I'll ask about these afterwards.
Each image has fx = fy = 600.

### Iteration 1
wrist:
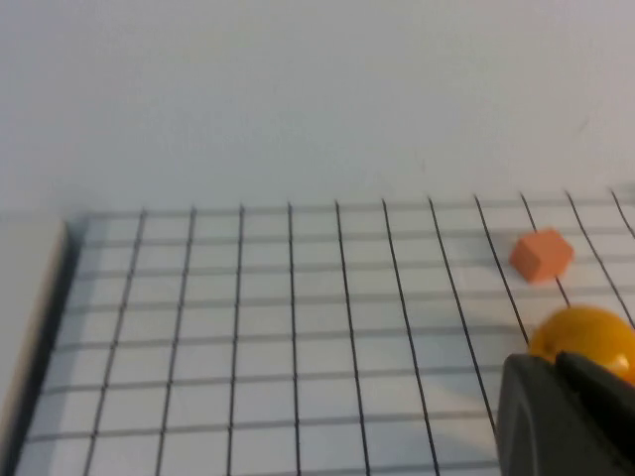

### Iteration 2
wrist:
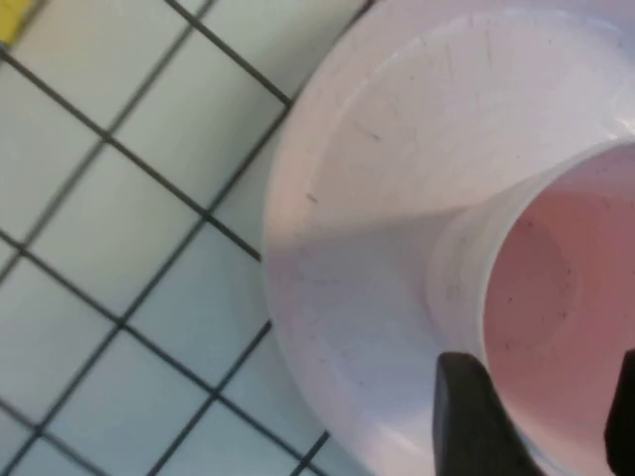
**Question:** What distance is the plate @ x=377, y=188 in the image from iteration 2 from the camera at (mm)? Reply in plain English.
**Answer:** The distance between the camera and the plate @ x=377, y=188 in the image from iteration 2 comes out to 243 mm.

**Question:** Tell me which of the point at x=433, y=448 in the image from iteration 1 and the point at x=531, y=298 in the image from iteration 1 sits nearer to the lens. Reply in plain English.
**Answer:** Depth-wise, of the point at x=433, y=448 in the image from iteration 1 and the point at x=531, y=298 in the image from iteration 1, the nearer is the point at x=433, y=448 in the image from iteration 1.

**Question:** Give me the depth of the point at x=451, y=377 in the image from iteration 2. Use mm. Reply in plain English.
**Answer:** The distance from the camera to the point at x=451, y=377 in the image from iteration 2 is 101 mm.

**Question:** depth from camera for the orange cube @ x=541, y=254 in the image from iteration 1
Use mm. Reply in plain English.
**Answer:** The camera is separated from the orange cube @ x=541, y=254 in the image from iteration 1 by 564 mm.

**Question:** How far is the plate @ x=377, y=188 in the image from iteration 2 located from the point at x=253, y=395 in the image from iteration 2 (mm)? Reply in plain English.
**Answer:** The direct distance between the plate @ x=377, y=188 in the image from iteration 2 and the point at x=253, y=395 in the image from iteration 2 works out to 102 mm.

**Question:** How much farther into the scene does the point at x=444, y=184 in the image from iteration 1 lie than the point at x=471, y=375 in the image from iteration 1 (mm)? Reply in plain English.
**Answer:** Relative to the camera, the point at x=444, y=184 in the image from iteration 1 is deeper than the point at x=471, y=375 in the image from iteration 1 by 104 mm.

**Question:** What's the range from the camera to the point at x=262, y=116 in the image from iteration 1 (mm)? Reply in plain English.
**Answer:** The point at x=262, y=116 in the image from iteration 1 lies at roughly 537 mm from the camera.

